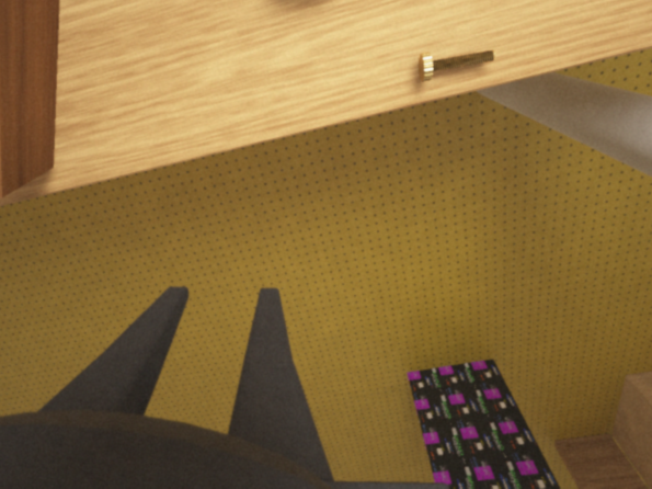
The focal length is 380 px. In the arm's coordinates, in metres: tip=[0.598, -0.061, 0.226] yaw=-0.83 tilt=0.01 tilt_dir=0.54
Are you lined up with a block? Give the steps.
Block: at (8, 72)
Where the gripper would land: (280, 119)
Gap right in the image ≈ -0.163 m
Gap up in the image ≈ 0.039 m
Image right, in the arm's axes = (cos(yaw), sin(yaw)) = (cos(-0.83), sin(-0.83)) = (0.675, -0.738)
Image up, in the arm's axes = (-sin(yaw), cos(yaw)) = (0.738, 0.675)
Move = gap right × image right + gap up × image up = -0.163 × (0.675, -0.738) + 0.039 × (0.738, 0.675) = (-0.081, 0.147) m
Goal = tip + move = (0.598, -0.061) + (-0.081, 0.147) = (0.517, 0.086) m
Length of the move = √((-0.081)² + 0.147²) = 0.168 m
Lined up (within 0.02 m)? 0.168 ≥ 0.02, so no
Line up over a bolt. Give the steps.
Bolt: at (450, 63)
Where the gripper would land: (280, 119)
Gap right in the image ≈ 0.123 m
Gap up in the image ≈ 0.044 m
Image right, in the arm's axes = (cos(yaw), sin(yaw)) = (cos(-0.83), sin(-0.83)) = (0.675, -0.738)
Image up, in the arm's axes = (-sin(yaw), cos(yaw)) = (0.738, 0.675)
Move = gap right × image right + gap up × image up = 0.123 × (0.675, -0.738) + 0.044 × (0.738, 0.675) = (0.115, -0.061) m
Goal = tip + move = (0.598, -0.061) + (0.115, -0.061) = (0.713, -0.122) m
Length of the move = √(0.115² + (-0.061)²) = 0.130 m
Lined up to begin with (within 0.02 m)? 0.130 ≥ 0.02, so no
